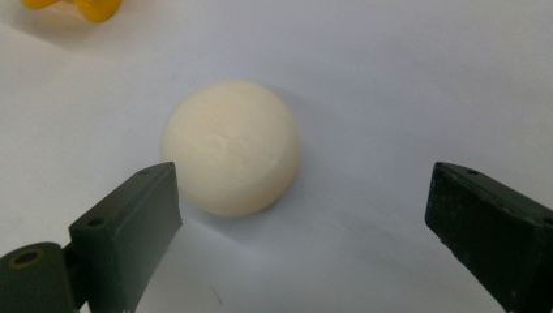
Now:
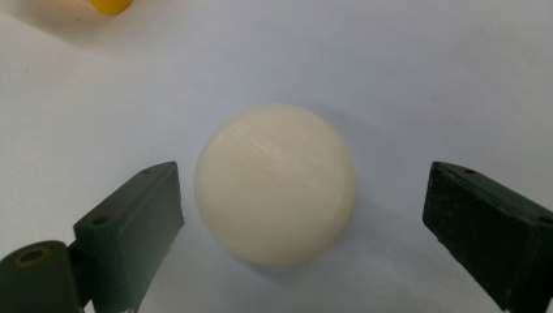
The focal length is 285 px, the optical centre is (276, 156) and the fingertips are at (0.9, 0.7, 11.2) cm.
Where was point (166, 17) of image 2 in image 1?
[147, 22]
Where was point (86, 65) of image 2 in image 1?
[74, 64]
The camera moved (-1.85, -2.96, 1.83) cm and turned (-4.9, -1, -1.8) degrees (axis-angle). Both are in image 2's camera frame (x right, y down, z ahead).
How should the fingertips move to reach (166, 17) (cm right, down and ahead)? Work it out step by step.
Same point in image 1: (147, 22)
Lens distortion: small
With the camera's turn undone = (147, 22) rotated by (4.9, 1, 1.8) degrees = (152, -12)
Disparity in y = -12 - 17 = -29 px
Pixels from centre = -12 - 156 = -168 px
Depth = (focal length * move down - pixels from centre * move ahead) / disparity = (285 * (-2.96) - (-168) * 1.83) / (-29) = (-843.6 - (-307.44)) / (-29) = -536.16 / (-29) = 18.5 cm
Right of the camera = (x - centre x) * depth / focal length = (166 - 276) * 18.5 / 285 = -7.1 cm
Down from the camera = (y - centre y) * depth / focal length = (17 - 156) * 18.5 / 285 = -9.0 cm
Offset = (right, down, depth) - fingertips = (-7.1, -9.0, 18.5) - (0.9, 0.7, 11.2) = (-8.0, -9.7, 7.3) cm
Between the fingers? no
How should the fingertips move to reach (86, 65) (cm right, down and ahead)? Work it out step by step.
Same point in image 1: (74, 64)
Lens distortion: small
With the camera's turn undone = (74, 64) rotated by (4.9, 1, 1.8) degrees = (78, 31)
Disparity in y = 31 - 65 = -34 px
Pixels from centre = 31 - 156 = -125 px
Depth = (focal length * move down - pixels from centre * move ahead) / disparity = (285 * (-2.96) - (-125) * 1.83) / (-34) = (-843.6 - (-228.75)) / (-34) = -614.85 / (-34) = 18.1 cm
Right of the camera = (x - centre x) * depth / focal length = (86 - 276) * 18.1 / 285 = -12.1 cm
Down from the camera = (y - centre y) * depth / focal length = (65 - 156) * 18.1 / 285 = -5.8 cm
Offset = (right, down, depth) - fingertips = (-12.1, -5.8, 18.1) - (0.9, 0.7, 11.2) = (-13.0, -6.5, 6.9) cm
Between the fingers? no
